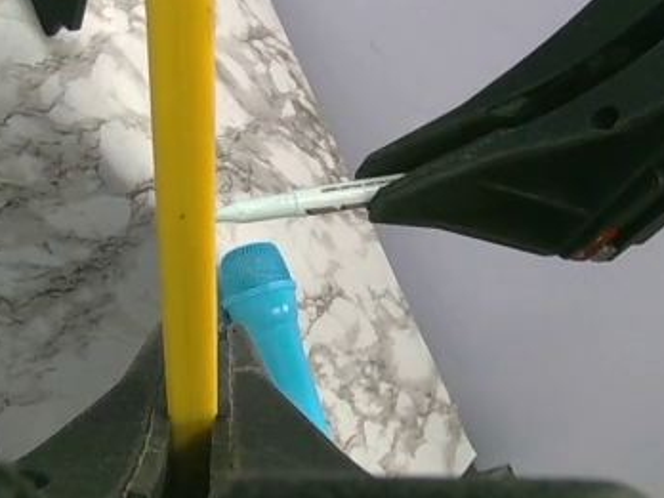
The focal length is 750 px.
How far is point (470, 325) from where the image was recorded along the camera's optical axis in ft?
2.746

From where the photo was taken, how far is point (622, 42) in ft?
0.836

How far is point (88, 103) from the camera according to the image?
1.473 ft

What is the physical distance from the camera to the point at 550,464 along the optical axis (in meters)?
0.817

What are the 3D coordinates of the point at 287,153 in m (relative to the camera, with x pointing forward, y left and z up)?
(0.701, 0.043, 0.089)

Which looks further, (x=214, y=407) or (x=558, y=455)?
(x=558, y=455)

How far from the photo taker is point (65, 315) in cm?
35.8

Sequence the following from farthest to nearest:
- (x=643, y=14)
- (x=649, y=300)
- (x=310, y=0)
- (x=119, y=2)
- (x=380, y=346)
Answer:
(x=310, y=0)
(x=649, y=300)
(x=380, y=346)
(x=119, y=2)
(x=643, y=14)

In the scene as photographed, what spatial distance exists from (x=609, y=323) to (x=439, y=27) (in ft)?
1.165

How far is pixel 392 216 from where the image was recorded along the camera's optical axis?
10.50 inches

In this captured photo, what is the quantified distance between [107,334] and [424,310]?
523 millimetres

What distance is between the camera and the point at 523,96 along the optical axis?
264 millimetres

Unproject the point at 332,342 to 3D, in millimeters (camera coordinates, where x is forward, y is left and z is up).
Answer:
(615, 0, -76)

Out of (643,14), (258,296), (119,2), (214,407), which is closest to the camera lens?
(214,407)

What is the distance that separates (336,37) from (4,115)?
554 millimetres

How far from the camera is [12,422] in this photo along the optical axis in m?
0.304

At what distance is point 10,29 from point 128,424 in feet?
1.276

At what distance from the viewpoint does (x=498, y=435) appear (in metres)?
0.835

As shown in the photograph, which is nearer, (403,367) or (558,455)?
(403,367)

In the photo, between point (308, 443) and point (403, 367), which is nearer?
point (308, 443)

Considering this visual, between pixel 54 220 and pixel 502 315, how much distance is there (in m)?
0.558

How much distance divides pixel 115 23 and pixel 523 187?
0.361 m

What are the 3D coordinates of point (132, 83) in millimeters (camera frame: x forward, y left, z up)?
(507, 139, 116)
